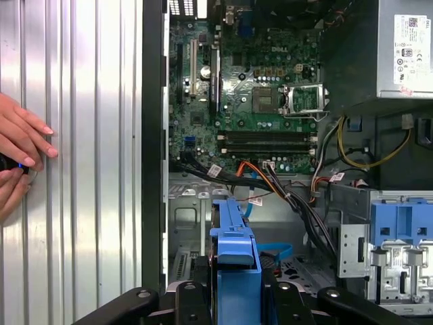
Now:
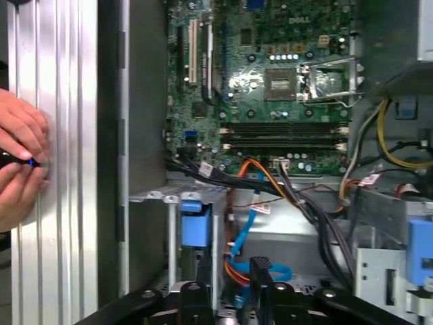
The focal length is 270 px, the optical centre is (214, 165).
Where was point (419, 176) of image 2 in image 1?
[367, 173]
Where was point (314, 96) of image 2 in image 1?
[291, 111]
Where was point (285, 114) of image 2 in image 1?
[270, 124]
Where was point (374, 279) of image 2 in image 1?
[351, 245]
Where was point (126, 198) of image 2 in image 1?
[167, 195]
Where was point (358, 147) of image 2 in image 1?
[323, 152]
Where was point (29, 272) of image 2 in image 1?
[12, 279]
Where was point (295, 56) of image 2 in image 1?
[277, 78]
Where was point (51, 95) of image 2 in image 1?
[40, 96]
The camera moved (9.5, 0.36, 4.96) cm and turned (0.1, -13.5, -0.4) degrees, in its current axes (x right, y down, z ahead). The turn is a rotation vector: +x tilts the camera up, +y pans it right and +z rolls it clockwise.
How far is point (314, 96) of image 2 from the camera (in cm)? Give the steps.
Same point in image 1: (291, 111)
Lens distortion: small
With the camera's turn undone = (291, 111) rotated by (-0.1, 13.5, 0.4) degrees = (367, 107)
Shift in x = 367 - 314 = 53 px
Pixels from centre = 367 - 214 = 153 px
Depth = (focal length * move right - pixels from centre * move ahead) / shift = (270 * 9.5 - 153 * 4.96) / 53 = (2565 - 758.88) / 53 = 1806.12 / 53 = 34.1 cm
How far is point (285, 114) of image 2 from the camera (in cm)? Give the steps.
Same point in image 1: (270, 124)
Lens distortion: small
With the camera's turn undone = (270, 124) rotated by (-0.1, 13.5, 0.4) degrees = (341, 122)
Shift in x = 341 - 285 = 56 px
Pixels from centre = 341 - 214 = 127 px
Depth = (focal length * move right - pixels from centre * move ahead) / shift = (270 * 9.5 - 127 * 4.96) / 56 = (2565 - 629.92) / 56 = 1935.08 / 56 = 34.6 cm
